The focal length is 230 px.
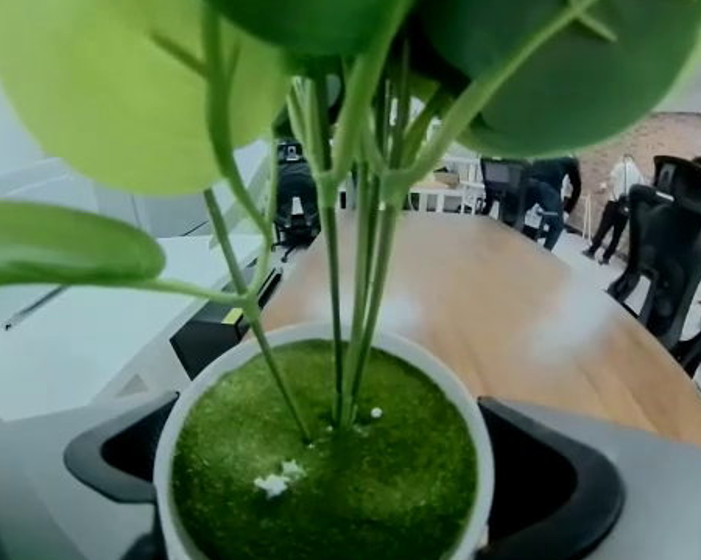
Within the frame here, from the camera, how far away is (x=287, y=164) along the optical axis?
80.99 inches

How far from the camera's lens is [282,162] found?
204.0cm

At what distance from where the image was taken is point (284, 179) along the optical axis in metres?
2.141

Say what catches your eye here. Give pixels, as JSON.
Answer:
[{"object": "green moss", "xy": [352, 537]}, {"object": "white pot", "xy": [480, 459]}]

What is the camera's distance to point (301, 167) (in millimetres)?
2107

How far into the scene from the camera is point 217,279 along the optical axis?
326mm
